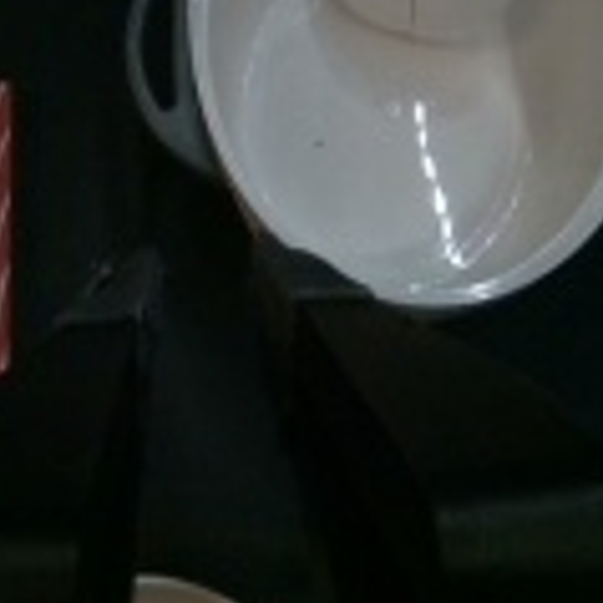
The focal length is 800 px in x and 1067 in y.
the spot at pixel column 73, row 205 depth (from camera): 25.1 centimeters
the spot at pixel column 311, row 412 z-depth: 12.0 centimeters
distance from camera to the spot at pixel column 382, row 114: 25.5 centimeters
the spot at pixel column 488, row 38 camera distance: 25.1 centimeters
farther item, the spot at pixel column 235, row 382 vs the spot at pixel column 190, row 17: The spot at pixel column 235, row 382
